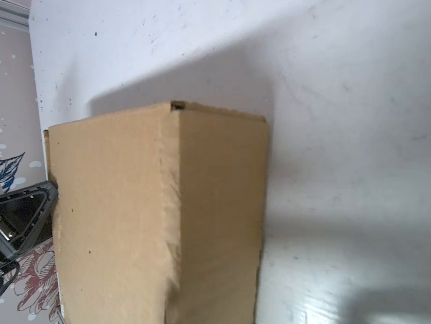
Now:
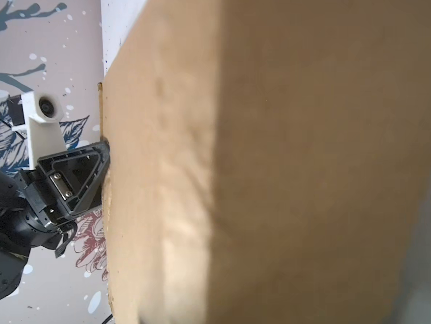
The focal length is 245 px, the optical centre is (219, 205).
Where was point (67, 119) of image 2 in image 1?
[1, 158]
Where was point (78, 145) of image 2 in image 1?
[15, 183]
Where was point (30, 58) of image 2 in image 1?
out of view
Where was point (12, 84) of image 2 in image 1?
out of view
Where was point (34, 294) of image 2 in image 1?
out of view
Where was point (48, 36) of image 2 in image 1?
out of view
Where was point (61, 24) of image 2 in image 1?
out of view
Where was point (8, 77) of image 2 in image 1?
out of view
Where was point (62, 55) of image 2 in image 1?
out of view
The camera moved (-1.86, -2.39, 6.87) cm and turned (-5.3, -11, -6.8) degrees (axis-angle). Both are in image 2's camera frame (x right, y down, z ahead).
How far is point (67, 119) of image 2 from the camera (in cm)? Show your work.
Match in image 1: (1, 158)
Lens distortion: small, but non-square pixels can throw off triangulation
Depth by eye ≈ 63.0 cm
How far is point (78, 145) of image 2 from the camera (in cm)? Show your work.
Match in image 1: (15, 183)
Lens distortion: small
Corrected for the turn = (15, 183) rotated by (5.3, 11, 6.8) degrees = (87, 145)
Shift in x = 87 - 78 = 9 px, too small to triangulate
Depth by eye ≈ 65.1 cm
